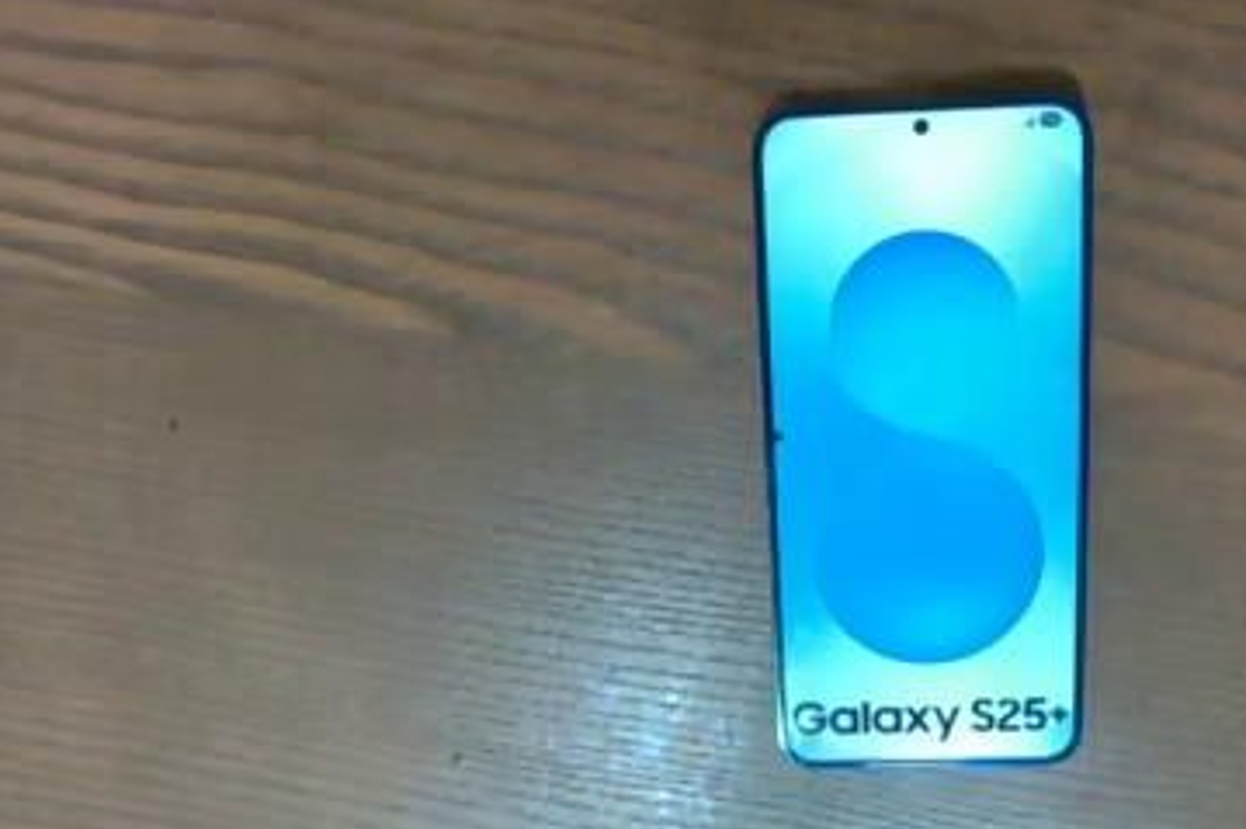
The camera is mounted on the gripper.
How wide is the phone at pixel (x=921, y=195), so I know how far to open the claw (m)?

about 0.076 metres

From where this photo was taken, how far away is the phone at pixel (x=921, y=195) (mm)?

about 255 millimetres

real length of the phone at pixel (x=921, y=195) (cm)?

about 15.7 centimetres

